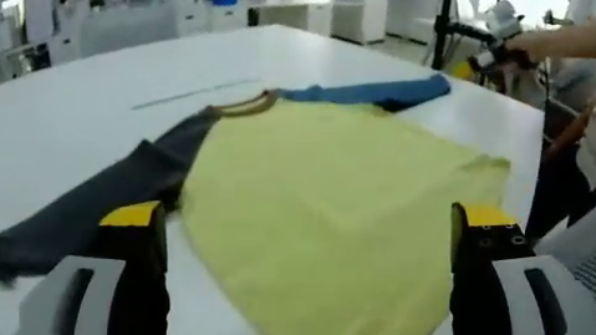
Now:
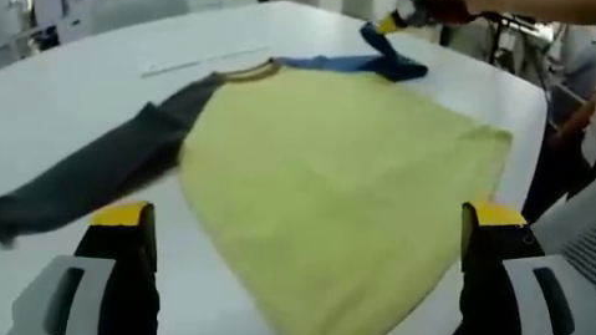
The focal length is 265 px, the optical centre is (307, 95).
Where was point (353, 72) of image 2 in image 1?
[350, 103]
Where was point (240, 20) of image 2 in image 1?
[232, 46]
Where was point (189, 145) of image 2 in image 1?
[189, 186]
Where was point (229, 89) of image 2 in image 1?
[225, 124]
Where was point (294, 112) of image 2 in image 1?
[292, 149]
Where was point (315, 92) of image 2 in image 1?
[312, 127]
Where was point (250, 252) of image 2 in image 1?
[259, 297]
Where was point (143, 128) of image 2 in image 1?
[140, 168]
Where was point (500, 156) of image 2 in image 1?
[499, 184]
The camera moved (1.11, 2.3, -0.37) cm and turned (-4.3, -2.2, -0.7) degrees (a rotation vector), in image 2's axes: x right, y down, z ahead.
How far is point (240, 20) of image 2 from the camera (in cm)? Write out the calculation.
In image 1: (232, 46)
Lens distortion: small
Corrected for the turn = (232, 46) rotated by (4.3, 2.2, 0.7) degrees = (242, 25)
Parallax in y = 25 - 20 = 5 px, too small to triangulate
Depth by eye ~ 84.8 cm
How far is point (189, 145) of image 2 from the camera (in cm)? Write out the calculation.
In image 1: (189, 186)
Lens distortion: too large to triangulate
Depth by eye ~ 28.6 cm
